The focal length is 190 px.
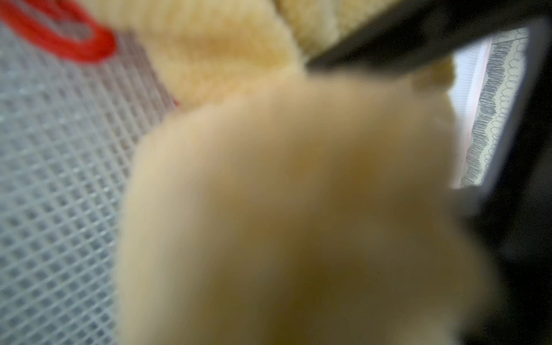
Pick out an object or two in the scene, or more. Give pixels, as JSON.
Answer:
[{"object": "soft yellow ribbed cloth", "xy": [283, 209]}]

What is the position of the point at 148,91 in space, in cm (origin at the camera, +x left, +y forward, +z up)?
(3.5, 5.4, 2.0)

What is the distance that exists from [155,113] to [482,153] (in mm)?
663

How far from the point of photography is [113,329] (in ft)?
0.201

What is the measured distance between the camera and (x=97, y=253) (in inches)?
2.17

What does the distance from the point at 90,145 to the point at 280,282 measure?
58mm

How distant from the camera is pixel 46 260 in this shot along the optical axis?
0.161ft

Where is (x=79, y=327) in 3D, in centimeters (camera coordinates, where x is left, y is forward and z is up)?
(5.6, 5.6, -4.3)

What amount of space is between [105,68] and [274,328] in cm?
7.3

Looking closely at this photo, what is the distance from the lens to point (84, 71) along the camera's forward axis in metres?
0.046

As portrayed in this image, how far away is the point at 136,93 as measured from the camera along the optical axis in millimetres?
53

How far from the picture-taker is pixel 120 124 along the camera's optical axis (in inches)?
2.04

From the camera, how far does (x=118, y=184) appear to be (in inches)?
2.14

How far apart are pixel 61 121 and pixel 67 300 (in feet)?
0.150

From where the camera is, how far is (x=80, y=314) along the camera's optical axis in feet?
0.182
